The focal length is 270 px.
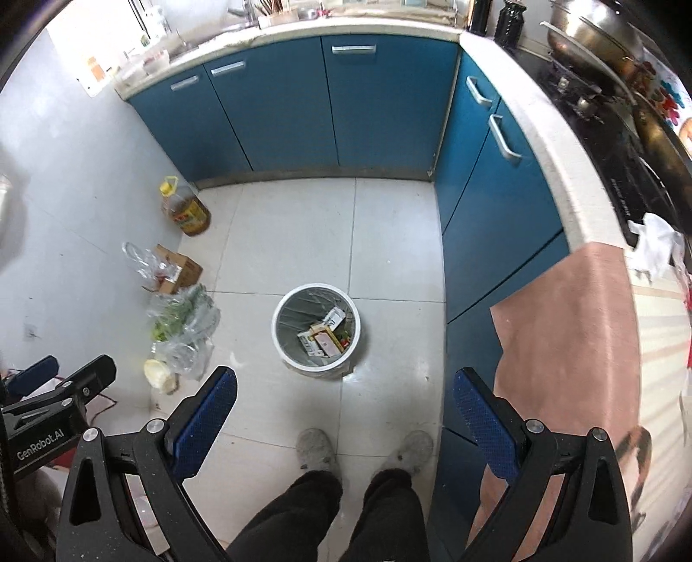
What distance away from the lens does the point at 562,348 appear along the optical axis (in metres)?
0.239

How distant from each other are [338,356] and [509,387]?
58.9 cm

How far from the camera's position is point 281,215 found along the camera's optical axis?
3.837ft

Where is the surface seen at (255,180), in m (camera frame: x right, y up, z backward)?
(-0.446, 0.577, -1.220)

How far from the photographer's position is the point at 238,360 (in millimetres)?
980

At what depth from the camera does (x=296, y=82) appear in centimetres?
67.7

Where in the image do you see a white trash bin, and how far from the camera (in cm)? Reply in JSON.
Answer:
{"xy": [316, 332], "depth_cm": 86.6}

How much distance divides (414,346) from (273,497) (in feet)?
2.697

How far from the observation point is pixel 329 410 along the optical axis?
0.899 meters

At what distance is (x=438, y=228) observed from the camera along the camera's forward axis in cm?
108.1

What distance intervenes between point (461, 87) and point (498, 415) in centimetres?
87.2

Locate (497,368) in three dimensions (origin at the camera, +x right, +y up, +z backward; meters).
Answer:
(0.271, -0.132, -0.401)

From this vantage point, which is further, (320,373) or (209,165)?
(209,165)

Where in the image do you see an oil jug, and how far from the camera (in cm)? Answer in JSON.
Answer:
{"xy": [185, 208], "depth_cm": 102.7}

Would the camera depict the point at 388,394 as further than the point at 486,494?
Yes

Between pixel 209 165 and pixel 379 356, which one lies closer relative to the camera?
pixel 379 356

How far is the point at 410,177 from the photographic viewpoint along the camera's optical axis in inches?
44.64

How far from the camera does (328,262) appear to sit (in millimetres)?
1074

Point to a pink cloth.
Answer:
[571, 346]

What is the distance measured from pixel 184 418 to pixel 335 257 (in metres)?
1.023
